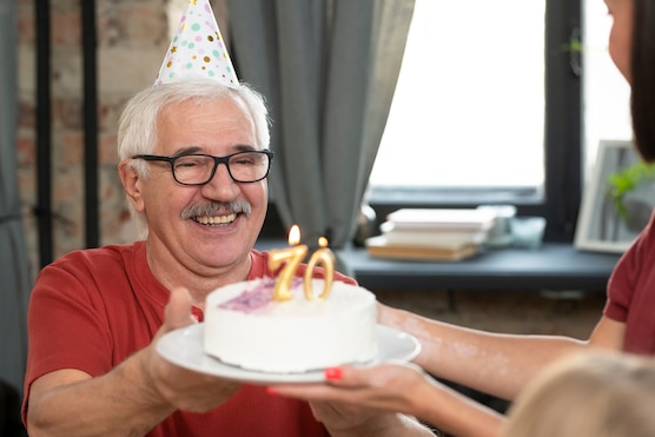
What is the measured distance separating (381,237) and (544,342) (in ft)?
5.53

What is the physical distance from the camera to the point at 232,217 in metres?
2.06

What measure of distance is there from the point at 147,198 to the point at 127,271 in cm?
15

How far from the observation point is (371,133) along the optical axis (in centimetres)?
319

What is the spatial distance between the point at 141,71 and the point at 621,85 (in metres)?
1.45

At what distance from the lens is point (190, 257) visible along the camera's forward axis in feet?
6.74

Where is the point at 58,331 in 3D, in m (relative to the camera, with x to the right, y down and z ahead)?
(-0.45, 0.19, 1.88)

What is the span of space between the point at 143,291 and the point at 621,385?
1.24 metres

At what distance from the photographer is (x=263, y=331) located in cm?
136

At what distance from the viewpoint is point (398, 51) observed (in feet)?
10.3

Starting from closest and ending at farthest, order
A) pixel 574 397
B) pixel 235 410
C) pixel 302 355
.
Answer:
1. pixel 574 397
2. pixel 302 355
3. pixel 235 410

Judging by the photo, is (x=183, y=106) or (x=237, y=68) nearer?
(x=183, y=106)

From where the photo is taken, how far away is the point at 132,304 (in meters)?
2.02

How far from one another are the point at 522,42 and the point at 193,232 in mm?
1798

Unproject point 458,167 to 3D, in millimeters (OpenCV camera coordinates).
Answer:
(421, -162, 3635)

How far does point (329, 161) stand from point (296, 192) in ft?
0.42

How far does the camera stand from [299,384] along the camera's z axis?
131cm

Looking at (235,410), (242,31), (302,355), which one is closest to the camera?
(302,355)

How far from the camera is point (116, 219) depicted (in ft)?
10.7

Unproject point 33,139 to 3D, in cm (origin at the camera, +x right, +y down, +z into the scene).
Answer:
(-85, -23, 329)

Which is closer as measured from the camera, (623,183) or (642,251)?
(642,251)

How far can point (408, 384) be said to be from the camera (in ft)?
4.30

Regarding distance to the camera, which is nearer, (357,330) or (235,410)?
(357,330)
